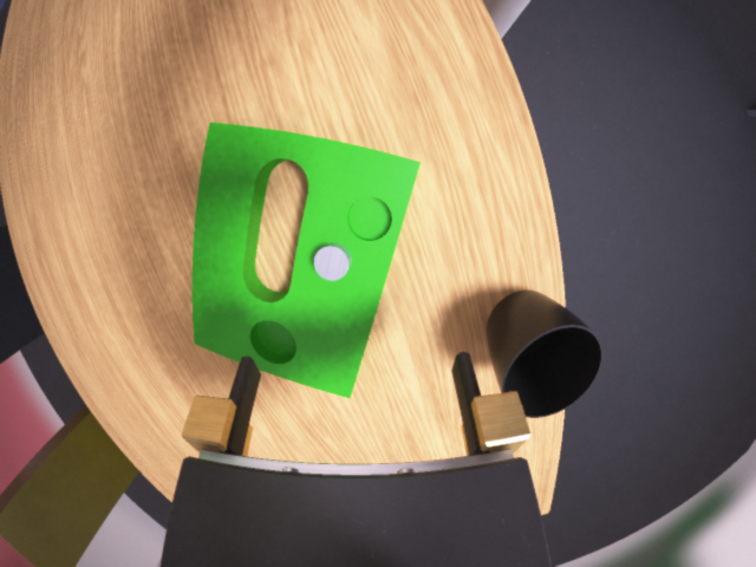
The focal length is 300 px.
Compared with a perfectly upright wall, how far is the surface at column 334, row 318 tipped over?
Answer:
90°
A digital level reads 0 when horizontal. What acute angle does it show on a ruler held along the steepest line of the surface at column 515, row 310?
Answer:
84°
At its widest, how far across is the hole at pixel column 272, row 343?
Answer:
3.5 cm
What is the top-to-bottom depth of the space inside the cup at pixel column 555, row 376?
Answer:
5.8 cm
